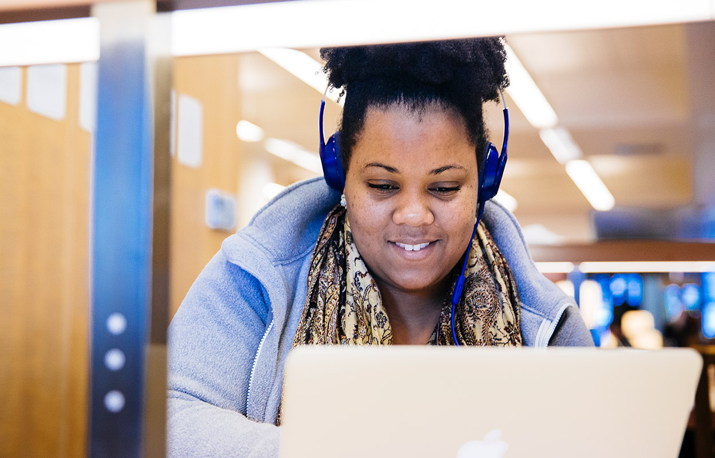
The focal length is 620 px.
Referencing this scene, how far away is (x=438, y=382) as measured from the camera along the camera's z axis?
540mm

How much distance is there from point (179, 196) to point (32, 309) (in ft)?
2.94

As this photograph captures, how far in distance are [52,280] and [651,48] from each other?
153 inches

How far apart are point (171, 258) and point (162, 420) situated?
5.2 inches

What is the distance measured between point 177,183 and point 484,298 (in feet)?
6.31

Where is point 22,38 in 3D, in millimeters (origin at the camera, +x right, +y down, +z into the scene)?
(-300, -170, 553)

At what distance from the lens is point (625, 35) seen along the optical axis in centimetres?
395

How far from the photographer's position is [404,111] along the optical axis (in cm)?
111

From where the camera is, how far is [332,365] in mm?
546

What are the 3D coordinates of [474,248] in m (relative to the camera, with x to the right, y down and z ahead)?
(0.25, 0.04, 1.33)

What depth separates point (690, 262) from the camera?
1870 millimetres

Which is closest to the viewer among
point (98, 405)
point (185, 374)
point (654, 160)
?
point (98, 405)

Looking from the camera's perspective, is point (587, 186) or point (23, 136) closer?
point (23, 136)

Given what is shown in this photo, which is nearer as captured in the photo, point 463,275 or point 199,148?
point 463,275

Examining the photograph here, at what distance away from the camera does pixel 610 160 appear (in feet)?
19.5

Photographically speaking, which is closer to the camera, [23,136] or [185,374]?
[185,374]

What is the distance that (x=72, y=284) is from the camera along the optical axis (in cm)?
233

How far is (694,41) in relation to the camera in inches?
150

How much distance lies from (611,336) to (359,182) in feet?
12.4

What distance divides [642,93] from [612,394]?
15.7 ft

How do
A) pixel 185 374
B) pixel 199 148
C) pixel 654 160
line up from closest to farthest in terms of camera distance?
pixel 185 374 < pixel 199 148 < pixel 654 160

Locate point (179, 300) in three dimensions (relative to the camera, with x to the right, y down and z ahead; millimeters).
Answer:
(-791, 320, 2748)

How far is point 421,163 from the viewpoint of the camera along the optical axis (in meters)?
1.09
